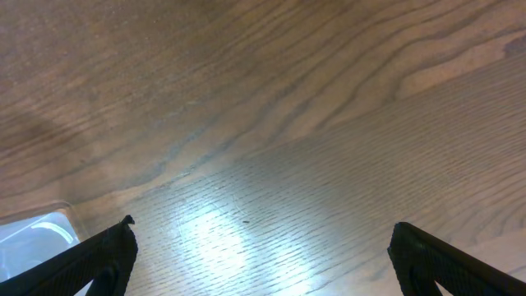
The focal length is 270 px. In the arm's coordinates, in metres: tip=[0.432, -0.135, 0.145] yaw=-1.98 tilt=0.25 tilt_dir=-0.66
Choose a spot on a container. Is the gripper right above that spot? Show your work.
Container: at (33, 234)
Where the gripper would land: (250, 153)
Error right in the image ≈ -0.208 m
Error up in the image ≈ -0.080 m
Image right, in the arm's axes = (cos(yaw), sin(yaw)) = (cos(-1.98), sin(-1.98)) = (-0.398, -0.917)
Image up, in the arm's axes = (-sin(yaw), cos(yaw)) = (0.917, -0.398)
Move = error right * image right + error up * image up = -0.208 * (-0.398, -0.917) + (-0.080) * (0.917, -0.398) = (0.009, 0.223) m
Target = tip + move = (0.432, -0.135) + (0.009, 0.223) = (0.441, 0.088) m
Distance to move = sqrt(0.009^2 + 0.223^2) = 0.223 m
Lined up (within 0.02 m)? 0.223 >= 0.02, so no
